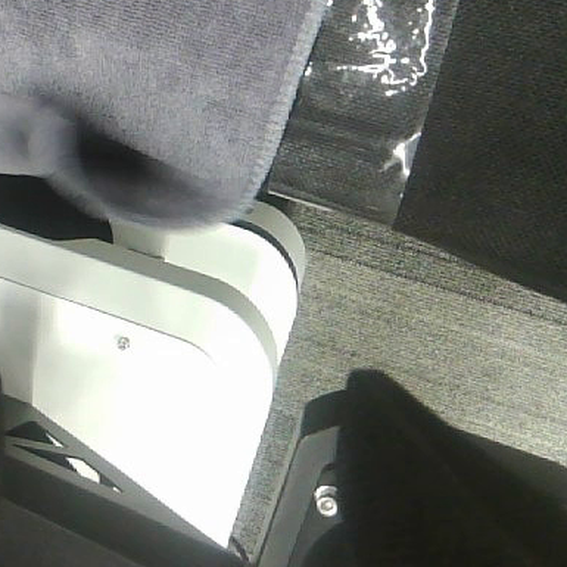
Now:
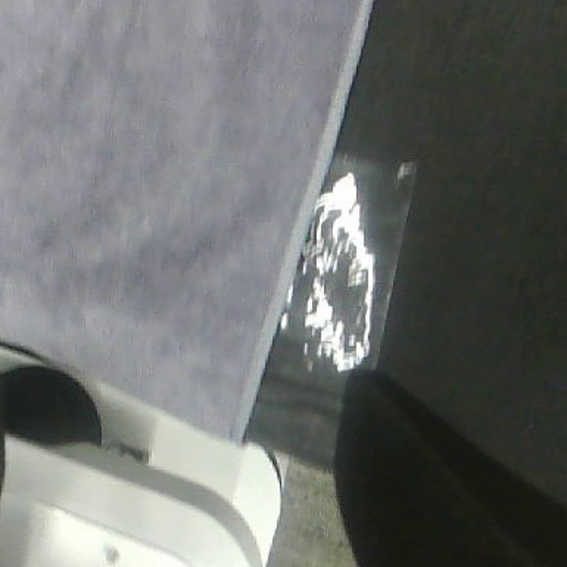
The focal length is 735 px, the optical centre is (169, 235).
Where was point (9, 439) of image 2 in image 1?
[12, 231]
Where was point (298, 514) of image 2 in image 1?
[311, 324]
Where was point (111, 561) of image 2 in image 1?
[121, 349]
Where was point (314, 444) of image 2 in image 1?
[349, 186]
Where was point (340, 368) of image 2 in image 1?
[389, 93]
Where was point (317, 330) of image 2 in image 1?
[363, 45]
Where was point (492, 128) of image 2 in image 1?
out of view
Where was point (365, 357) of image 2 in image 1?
[422, 76]
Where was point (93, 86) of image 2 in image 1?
out of view
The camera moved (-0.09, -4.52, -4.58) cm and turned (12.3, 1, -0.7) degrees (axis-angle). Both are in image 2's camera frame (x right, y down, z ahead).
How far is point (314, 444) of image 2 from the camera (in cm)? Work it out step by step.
Match in image 1: (349, 186)
Lens distortion: small
Without the rotation = (349, 186) rotated by (-12.3, -1, 0.7) degrees = (337, 347)
Parallax in y = 347 - 444 = -97 px
Pixels from centre = 347 - 235 = 112 px
Depth = (focal length × move down - pixels from centre × move ahead) / parallax = (735 × (-4.52) - 112 × (-4.58)) / (-97) = (-3322.2 - (-512.96)) / (-97) = -2809.24 / (-97) = 29.0 cm
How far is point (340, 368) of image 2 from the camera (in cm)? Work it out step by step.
Match in image 1: (389, 93)
Lens distortion: small
Without the rotation = (389, 93) rotated by (-12.3, -1, 0.7) degrees = (372, 255)
Parallax in y = 255 - 368 = -113 px
Pixels from centre = 255 - 235 = 20 px
Depth = (focal length × move down - pixels from centre × move ahead) / parallax = (735 × (-4.52) - 20 × (-4.58)) / (-113) = (-3322.2 - (-91.6)) / (-113) = -3230.6 / (-113) = 28.6 cm
